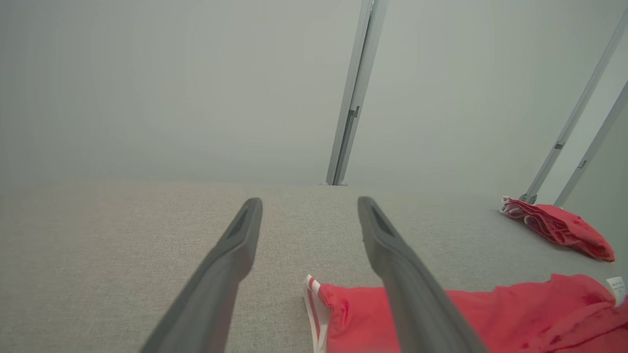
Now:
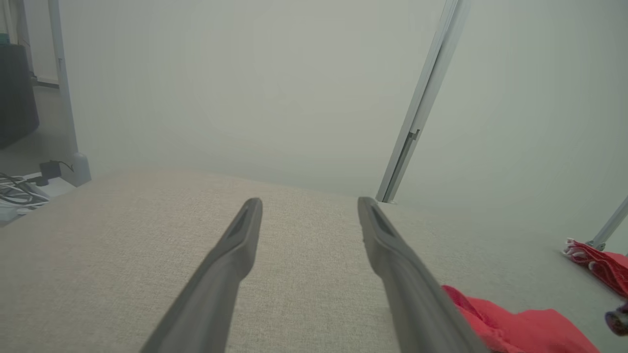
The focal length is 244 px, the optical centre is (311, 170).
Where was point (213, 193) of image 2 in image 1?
[121, 204]
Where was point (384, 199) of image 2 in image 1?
[335, 181]
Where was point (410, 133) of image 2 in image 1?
[350, 111]
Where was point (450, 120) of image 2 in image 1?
[388, 94]
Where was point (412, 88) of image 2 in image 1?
[347, 64]
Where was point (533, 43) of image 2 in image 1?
[458, 10]
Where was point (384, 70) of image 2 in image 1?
[316, 46]
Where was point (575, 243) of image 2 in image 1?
[510, 200]
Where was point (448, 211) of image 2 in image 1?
[396, 184]
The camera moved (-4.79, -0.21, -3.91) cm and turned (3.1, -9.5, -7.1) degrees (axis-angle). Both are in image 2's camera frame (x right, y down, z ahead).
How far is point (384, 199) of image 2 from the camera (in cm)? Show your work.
In image 1: (335, 181)
Lens distortion: small
With the camera's turn undone = (335, 181) rotated by (-3.1, 9.5, 7.1) degrees = (375, 200)
Parallax in x = 375 - 384 = -9 px, too small to triangulate
Estimated depth ≈ 85.6 cm
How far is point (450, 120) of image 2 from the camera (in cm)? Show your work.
In image 1: (388, 94)
Lens distortion: small
With the camera's turn undone = (388, 94) rotated by (-3.1, 9.5, 7.1) degrees = (443, 116)
Parallax in x = 443 - 450 = -7 px, too small to triangulate
Estimated depth ≈ 75.9 cm
